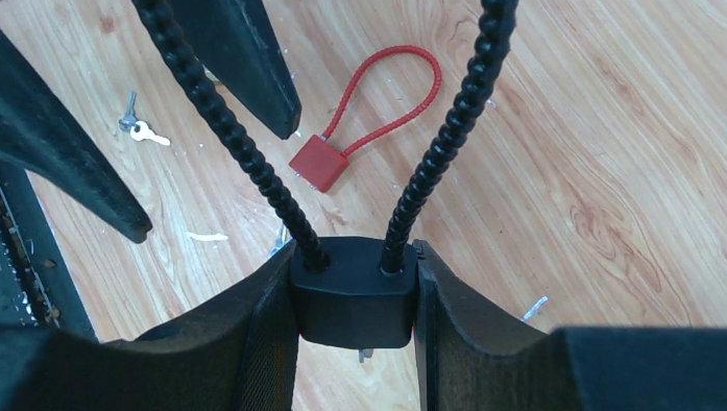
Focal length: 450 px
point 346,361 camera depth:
12.9 in.
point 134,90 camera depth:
14.8 in.
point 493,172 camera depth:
13.1 in.
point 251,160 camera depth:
3.6 in.
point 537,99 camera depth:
13.2 in.
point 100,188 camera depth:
3.8 in.
